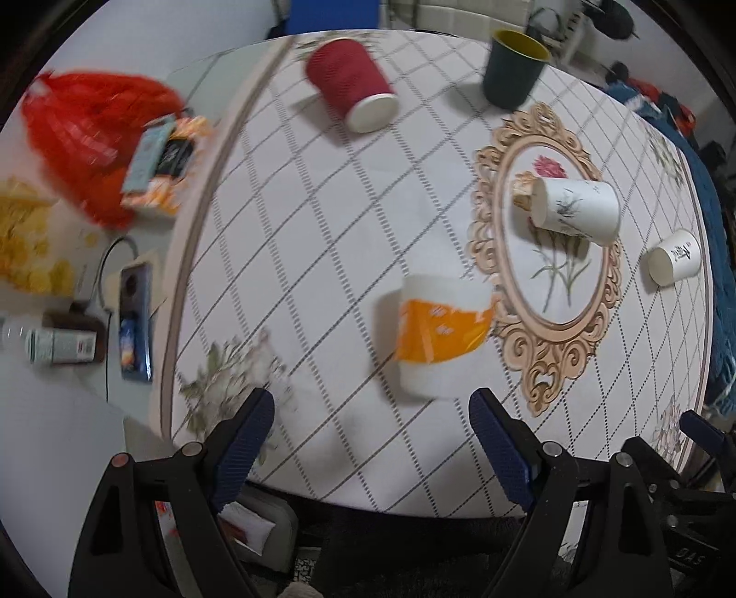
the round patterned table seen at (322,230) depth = 292 millimeters
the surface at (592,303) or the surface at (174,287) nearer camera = the surface at (592,303)
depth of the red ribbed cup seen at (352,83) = 235 millimeters
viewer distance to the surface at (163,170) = 259 millimeters
